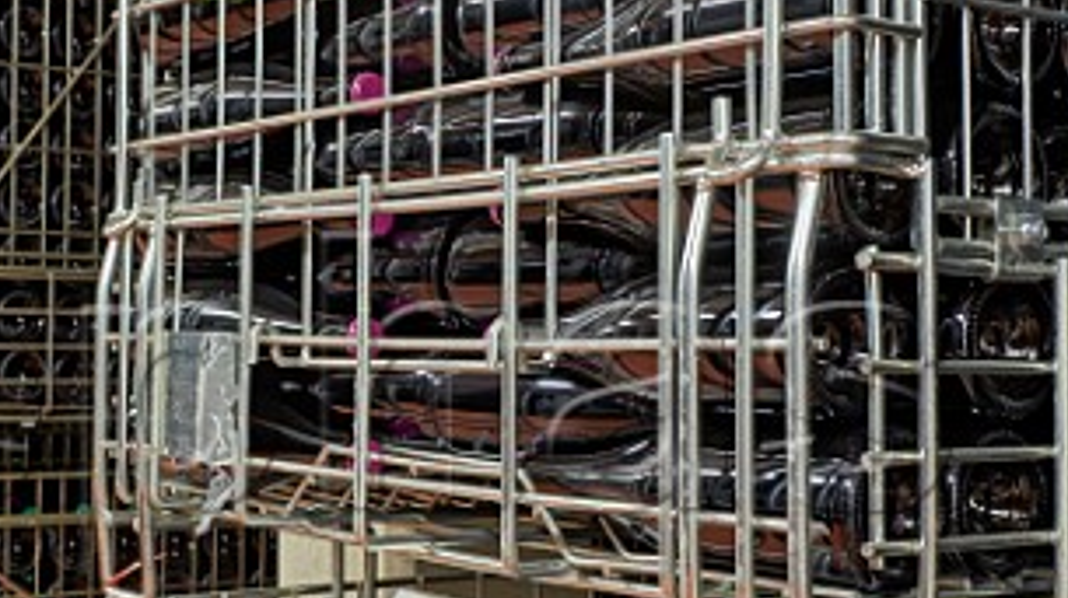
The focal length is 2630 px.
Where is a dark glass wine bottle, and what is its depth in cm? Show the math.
Position in the image: (484, 138)
Endpoints: (320, 155), (649, 117)
Size in pixels = √((649 − 320)² + (155 − 117)²) = 331 px
True size ≈ 27.9 cm
Distance = focal length × true size ÷ size in pixels = 2630 × 27.9 ÷ 331 = 221.7 cm
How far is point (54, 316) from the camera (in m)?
3.65
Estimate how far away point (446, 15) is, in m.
2.23
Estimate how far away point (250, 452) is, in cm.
236.3
